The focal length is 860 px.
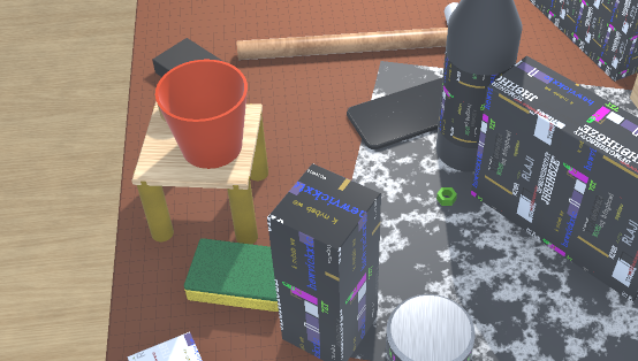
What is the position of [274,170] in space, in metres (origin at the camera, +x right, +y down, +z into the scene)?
(-0.051, -0.011, 1.009)

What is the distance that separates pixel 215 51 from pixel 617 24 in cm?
51.7

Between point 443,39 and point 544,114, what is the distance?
0.34 metres

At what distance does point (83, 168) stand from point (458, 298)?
1411mm

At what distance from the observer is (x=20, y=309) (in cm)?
183.1

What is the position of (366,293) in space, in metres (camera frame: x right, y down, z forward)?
(0.045, 0.106, 0.805)

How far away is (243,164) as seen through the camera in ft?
2.89

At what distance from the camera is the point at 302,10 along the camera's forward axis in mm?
1207

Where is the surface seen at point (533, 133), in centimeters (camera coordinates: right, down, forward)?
(21.1, -4.6, 83.8)

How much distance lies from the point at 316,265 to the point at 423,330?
0.518 feet

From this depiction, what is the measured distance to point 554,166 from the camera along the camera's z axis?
842 mm

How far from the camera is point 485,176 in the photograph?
3.065 feet

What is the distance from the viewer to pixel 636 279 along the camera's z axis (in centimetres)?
84.6

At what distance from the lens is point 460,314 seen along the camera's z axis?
0.83 metres

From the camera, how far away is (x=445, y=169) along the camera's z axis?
1000 mm

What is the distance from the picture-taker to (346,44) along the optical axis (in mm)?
1124
